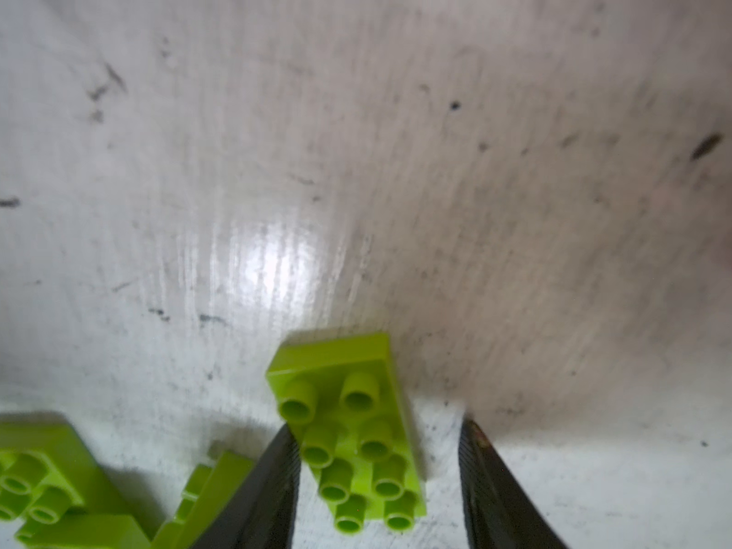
### Which side of the lime-green studded plastic brick located at (333, 380) needs a block so the lime green lego assembly located at (34, 462) can't slide sideways into it, left or right, from the camera's view?
left

### Starting at the lime-green studded plastic brick located at (333, 380) in the picture, which horizontal direction leads toward the lime green lego assembly located at (34, 462), left or right?
left

